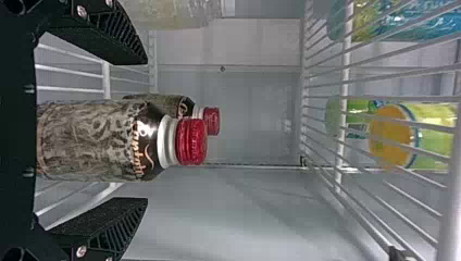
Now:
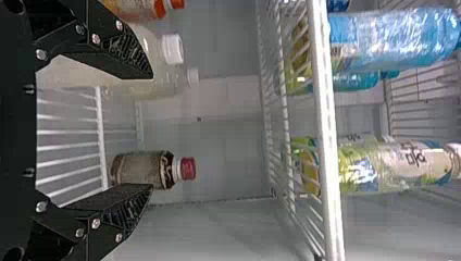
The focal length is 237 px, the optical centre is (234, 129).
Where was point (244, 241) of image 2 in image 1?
[279, 217]
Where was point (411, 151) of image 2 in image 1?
out of view
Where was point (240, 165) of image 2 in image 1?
[267, 127]
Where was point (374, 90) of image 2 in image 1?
[442, 50]
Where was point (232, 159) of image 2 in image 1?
[257, 119]
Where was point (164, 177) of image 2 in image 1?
hidden
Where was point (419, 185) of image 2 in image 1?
out of view
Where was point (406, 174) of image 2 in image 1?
out of view
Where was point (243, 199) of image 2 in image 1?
[266, 166]
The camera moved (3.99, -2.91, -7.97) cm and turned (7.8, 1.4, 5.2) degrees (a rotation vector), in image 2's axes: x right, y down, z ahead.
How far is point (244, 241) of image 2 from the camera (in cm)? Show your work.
In image 1: (279, 217)
Lens distortion: small
Without the rotation = (279, 217) rotated by (-7.8, -1.4, -5.2) degrees = (285, 251)
Shift in x = 285 - 244 = 41 px
Pixels from centre = 285 - 234 = 51 px
Depth = (focal length * move right - pixels from centre * move ahead) / shift = (237 * 3.99 - 51 * (-7.97)) / 41 = (945.63 - (-406.47)) / 41 = 1352.1 / 41 = 33.0 cm
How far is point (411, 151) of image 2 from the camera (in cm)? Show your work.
In image 1: out of view, so can't triangulate
Estimated depth ≈ 25.2 cm
